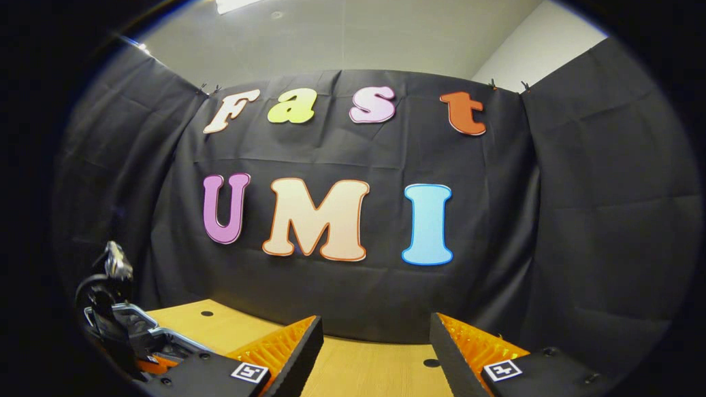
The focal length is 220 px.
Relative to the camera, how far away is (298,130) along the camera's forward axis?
35.16 inches

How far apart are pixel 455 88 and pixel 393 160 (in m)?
0.577

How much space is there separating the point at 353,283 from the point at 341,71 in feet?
3.833

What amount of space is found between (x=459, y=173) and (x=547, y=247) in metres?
0.480

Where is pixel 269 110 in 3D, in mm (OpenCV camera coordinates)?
(-424, -503, 954)

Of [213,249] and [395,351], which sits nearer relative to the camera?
[395,351]

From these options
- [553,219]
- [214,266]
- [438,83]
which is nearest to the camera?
[553,219]

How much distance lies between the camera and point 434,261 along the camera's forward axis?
2.204ft

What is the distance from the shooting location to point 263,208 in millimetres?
792

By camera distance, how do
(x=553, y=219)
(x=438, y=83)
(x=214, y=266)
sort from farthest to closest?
(x=438, y=83) > (x=214, y=266) > (x=553, y=219)

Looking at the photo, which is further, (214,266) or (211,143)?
(211,143)

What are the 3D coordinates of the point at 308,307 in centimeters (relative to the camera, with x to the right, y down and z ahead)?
(-17.5, 43.9, 68.7)

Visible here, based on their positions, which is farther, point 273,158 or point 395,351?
point 273,158

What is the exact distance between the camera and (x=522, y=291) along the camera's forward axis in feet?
1.937

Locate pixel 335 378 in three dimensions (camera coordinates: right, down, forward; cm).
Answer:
(-6.8, 53.6, 39.1)

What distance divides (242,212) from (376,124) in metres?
0.672

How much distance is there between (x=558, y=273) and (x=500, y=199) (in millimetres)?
393

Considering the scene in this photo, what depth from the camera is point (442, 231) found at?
0.697m

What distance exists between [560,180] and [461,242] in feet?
1.603

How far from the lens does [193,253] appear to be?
2.555 ft

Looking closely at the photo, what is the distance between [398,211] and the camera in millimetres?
748

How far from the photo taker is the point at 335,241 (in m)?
0.742

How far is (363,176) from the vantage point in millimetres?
806
